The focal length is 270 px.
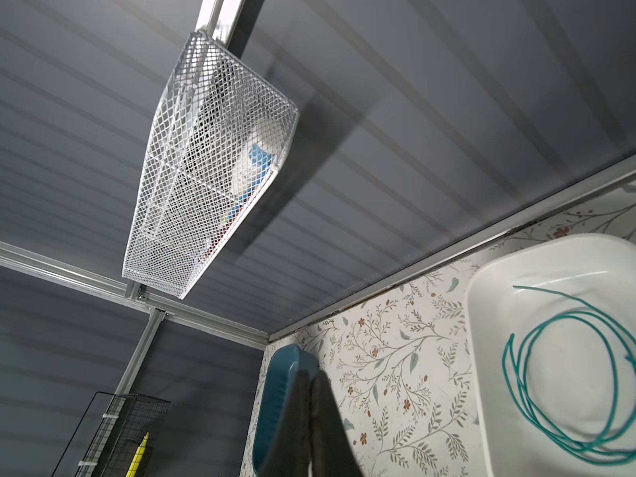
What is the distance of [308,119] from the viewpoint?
13.37 inches

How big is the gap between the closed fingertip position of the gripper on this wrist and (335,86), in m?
0.299

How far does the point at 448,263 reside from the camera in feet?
1.551

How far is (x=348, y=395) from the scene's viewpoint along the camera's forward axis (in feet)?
1.771

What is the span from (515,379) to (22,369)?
1004 mm

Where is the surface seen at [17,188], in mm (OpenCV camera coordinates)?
(-584, -92, 502)

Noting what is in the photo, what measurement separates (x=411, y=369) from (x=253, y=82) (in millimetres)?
449

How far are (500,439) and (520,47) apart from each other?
1.200 feet

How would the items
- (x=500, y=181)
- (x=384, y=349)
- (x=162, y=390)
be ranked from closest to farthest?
1. (x=500, y=181)
2. (x=384, y=349)
3. (x=162, y=390)

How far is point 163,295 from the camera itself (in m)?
0.836

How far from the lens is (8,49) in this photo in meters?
0.300

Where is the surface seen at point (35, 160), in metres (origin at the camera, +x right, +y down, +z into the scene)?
(-0.478, -0.124, 0.437)

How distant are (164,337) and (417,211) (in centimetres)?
82.4

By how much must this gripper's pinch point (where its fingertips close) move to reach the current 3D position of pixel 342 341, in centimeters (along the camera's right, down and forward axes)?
(5.7, 17.2, 52.2)

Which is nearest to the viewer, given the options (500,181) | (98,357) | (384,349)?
(500,181)

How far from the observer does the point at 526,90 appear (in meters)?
0.290

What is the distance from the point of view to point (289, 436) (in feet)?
0.214

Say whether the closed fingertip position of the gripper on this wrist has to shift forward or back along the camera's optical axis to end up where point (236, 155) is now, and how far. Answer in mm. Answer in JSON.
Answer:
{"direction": "forward", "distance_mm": 172}

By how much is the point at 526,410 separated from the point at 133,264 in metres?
0.536

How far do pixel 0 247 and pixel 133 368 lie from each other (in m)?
0.451

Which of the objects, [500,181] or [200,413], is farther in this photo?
[200,413]

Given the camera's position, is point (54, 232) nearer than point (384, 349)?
No

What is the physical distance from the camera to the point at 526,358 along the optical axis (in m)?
0.321

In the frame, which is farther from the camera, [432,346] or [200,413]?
[200,413]

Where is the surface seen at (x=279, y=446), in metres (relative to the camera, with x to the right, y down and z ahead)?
(-0.009, 0.045, 0.062)

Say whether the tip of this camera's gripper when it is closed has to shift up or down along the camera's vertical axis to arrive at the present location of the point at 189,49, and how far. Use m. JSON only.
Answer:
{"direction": "up", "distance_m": 0.208}

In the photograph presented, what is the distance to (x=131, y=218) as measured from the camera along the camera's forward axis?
21.20 inches
